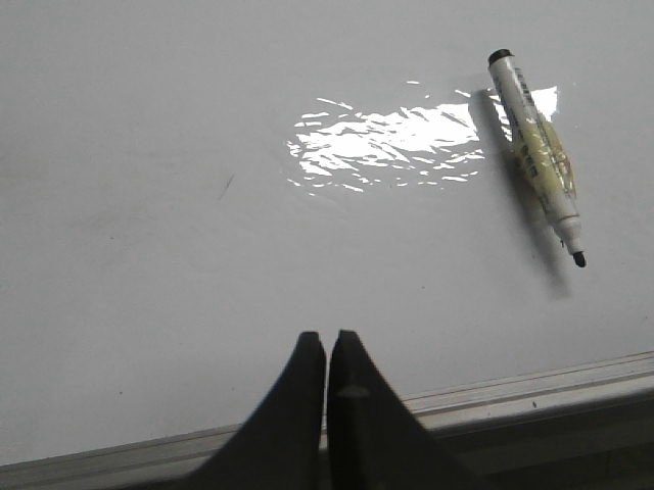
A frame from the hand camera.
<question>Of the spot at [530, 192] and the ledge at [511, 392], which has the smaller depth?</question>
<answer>the ledge at [511, 392]</answer>
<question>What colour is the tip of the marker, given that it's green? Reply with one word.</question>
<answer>Black</answer>
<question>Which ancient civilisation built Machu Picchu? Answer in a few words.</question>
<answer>The Inca civilisation</answer>
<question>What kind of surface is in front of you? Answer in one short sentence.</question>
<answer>It is a glossy white surface, like a whiteboard, with a ledge along its bottom edge.</answer>
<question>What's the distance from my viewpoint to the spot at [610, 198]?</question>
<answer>0.277 m</answer>
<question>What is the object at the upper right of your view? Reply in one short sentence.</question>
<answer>It is a marker pen with a yellowish label.</answer>
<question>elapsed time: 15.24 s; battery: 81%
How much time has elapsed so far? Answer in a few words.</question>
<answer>15.24 s</answer>
